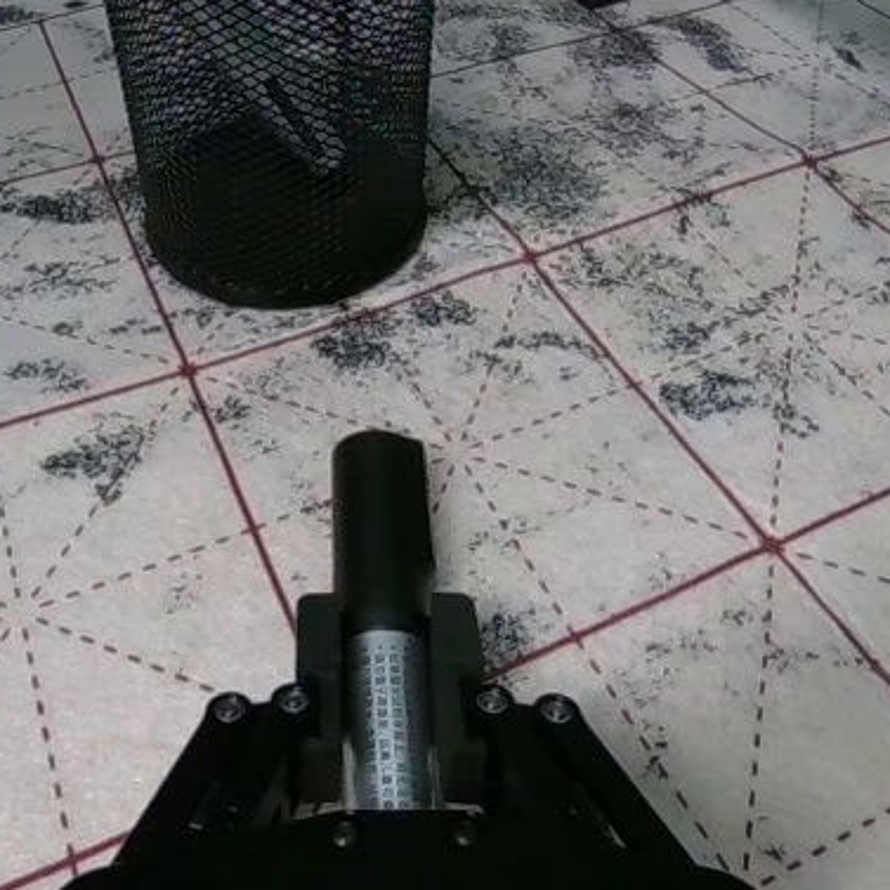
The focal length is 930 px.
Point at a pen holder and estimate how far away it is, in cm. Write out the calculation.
Position in the image: (282, 114)
Edge pixels: (119, 63), (428, 63)
Span in the image = 428 - 119 = 309 px
Real span ≈ 7.5 cm
Distance from the camera = focal length × real span / span in the image = 930 × 7.5 / 309 = 22.6 cm
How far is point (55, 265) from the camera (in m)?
0.269
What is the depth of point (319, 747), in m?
0.143
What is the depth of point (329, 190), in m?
0.233
